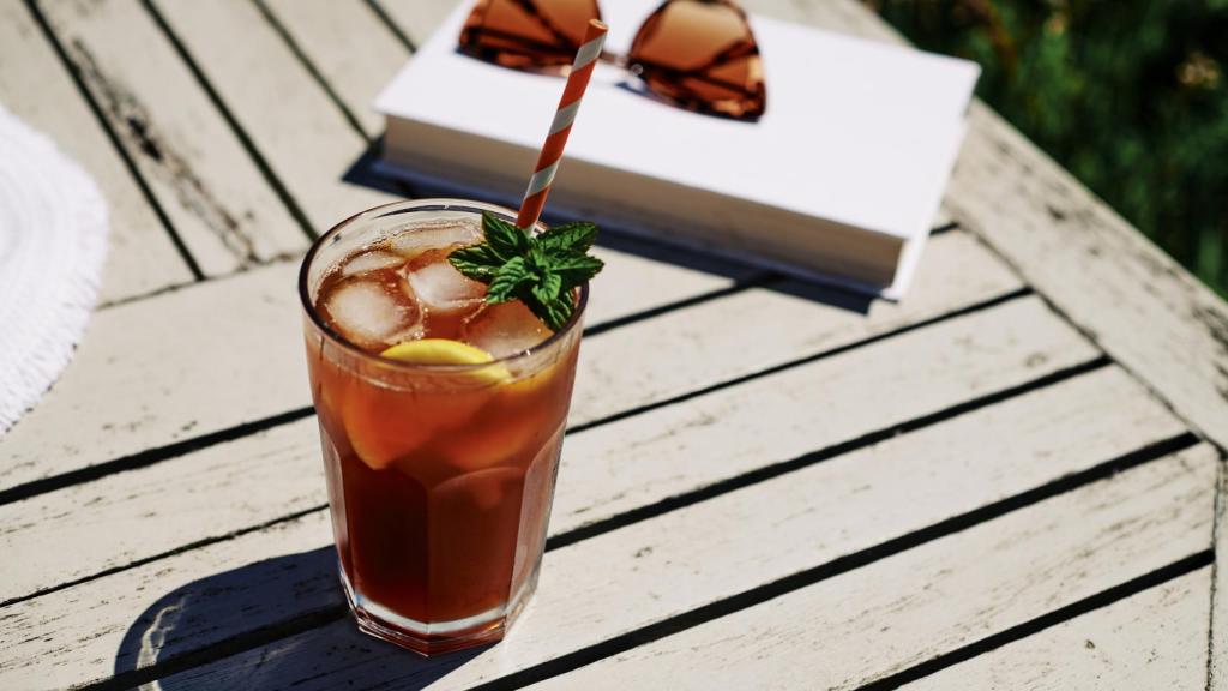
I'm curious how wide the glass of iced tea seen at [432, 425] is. ~8.0 centimeters
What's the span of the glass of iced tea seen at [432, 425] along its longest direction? ~14.3 centimeters
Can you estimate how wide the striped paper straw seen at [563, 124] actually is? ~0.6 centimeters
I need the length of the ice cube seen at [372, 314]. ~3.2 centimeters
